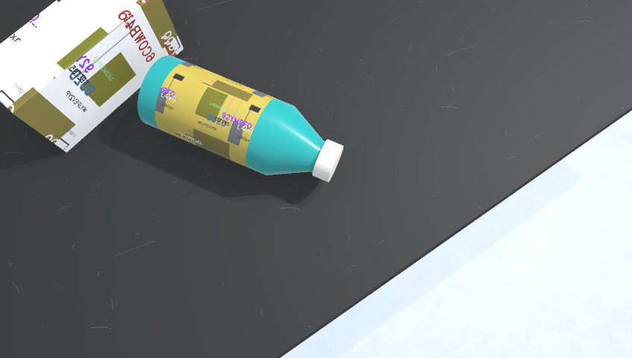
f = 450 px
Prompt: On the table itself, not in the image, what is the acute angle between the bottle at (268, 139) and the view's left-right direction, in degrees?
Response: 24 deg

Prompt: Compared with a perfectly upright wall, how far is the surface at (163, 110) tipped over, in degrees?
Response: 45 deg

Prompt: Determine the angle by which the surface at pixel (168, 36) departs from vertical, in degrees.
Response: 0 deg

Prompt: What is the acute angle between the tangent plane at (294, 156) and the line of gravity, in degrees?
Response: 42 deg

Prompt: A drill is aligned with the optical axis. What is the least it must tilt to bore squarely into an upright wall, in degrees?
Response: 72 deg

